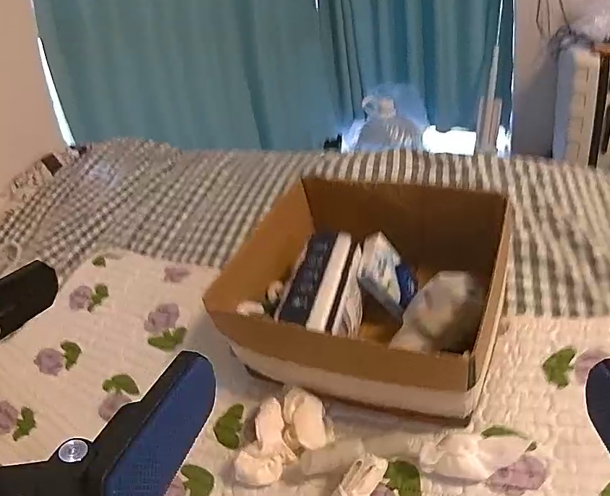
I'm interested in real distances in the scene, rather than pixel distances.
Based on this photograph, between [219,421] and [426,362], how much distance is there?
0.715 feet

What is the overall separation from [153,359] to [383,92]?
6.310ft

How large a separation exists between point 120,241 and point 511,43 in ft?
6.263

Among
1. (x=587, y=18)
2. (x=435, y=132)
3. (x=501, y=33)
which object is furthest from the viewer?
(x=435, y=132)

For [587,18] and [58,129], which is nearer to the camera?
[58,129]

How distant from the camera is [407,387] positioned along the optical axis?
12.14 inches

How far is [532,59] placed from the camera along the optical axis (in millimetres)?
1740

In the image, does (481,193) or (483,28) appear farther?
(483,28)

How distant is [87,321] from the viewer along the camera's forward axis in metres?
0.528

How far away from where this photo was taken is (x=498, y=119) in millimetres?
1883

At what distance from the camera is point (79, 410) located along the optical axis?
423 mm

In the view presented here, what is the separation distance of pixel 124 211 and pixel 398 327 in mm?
505

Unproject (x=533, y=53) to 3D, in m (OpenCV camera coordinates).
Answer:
(1.021, -0.905, 1.722)

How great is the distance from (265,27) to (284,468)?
1685 millimetres

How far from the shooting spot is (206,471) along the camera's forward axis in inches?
14.09

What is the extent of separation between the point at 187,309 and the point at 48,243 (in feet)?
1.128

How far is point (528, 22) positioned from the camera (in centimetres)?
164.9

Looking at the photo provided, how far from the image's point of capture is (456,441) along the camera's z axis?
0.294 metres

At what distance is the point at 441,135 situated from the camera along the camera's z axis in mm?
2178

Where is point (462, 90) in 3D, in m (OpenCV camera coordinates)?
(0.765, -0.788, 2.029)

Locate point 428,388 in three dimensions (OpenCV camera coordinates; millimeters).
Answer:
(84, 101, 299)

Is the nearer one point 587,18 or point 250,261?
point 250,261

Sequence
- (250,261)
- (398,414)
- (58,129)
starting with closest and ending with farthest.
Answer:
(398,414) → (250,261) → (58,129)
